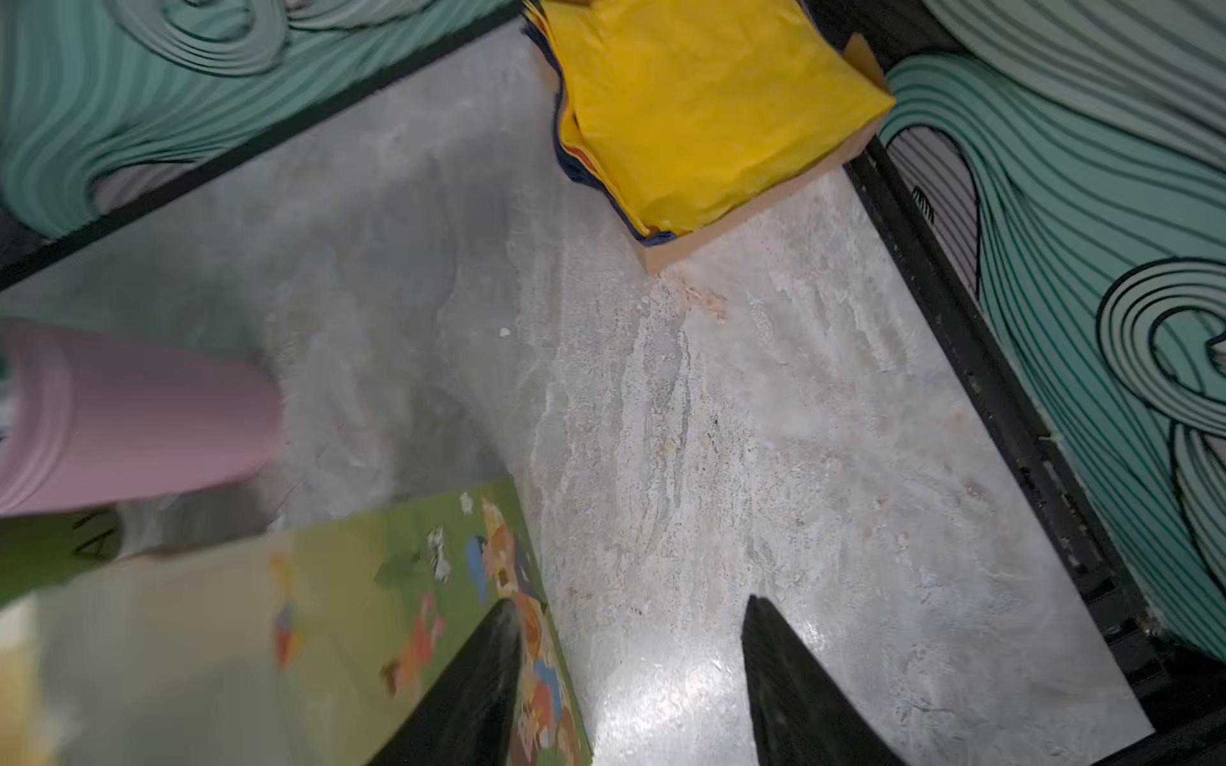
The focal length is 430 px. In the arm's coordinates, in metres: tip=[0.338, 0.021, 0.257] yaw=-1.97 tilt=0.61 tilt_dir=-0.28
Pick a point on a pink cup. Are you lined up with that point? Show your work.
Pink cup: at (134, 421)
Going straight down, the gripper lands at: (651, 492)
Error right in the image ~ -0.320 m
Error up in the image ~ 0.052 m
Image right, in the arm's axes = (cos(yaw), sin(yaw)) = (cos(-1.97), sin(-1.97)) = (-0.389, -0.921)
Image up, in the arm's axes = (-sin(yaw), cos(yaw)) = (0.921, -0.389)
Move = error right * image right + error up * image up = -0.320 * (-0.389, -0.921) + 0.052 * (0.921, -0.389) = (0.172, 0.274) m
Target = tip + move = (0.338, 0.021) + (0.172, 0.274) = (0.510, 0.295) m
Distance to move = sqrt(0.172**2 + 0.274**2) = 0.324 m
Lined up (within 0.02 m)? 0.324 >= 0.02, so no
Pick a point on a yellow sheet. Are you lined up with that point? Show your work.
Yellow sheet: at (712, 94)
Going straight down, the gripper lands at: (651, 492)
Error right in the image ~ 0.053 m
Error up in the image ~ 0.288 m
Image right, in the arm's axes = (cos(yaw), sin(yaw)) = (cos(-1.97), sin(-1.97)) = (-0.389, -0.921)
Image up, in the arm's axes = (-sin(yaw), cos(yaw)) = (0.921, -0.389)
Move = error right * image right + error up * image up = 0.053 * (-0.389, -0.921) + 0.288 * (0.921, -0.389) = (0.245, -0.161) m
Target = tip + move = (0.338, 0.021) + (0.245, -0.161) = (0.583, -0.140) m
Distance to move = sqrt(0.245**2 + (-0.161)**2) = 0.293 m
Lined up (within 0.02 m)? 0.293 >= 0.02, so no
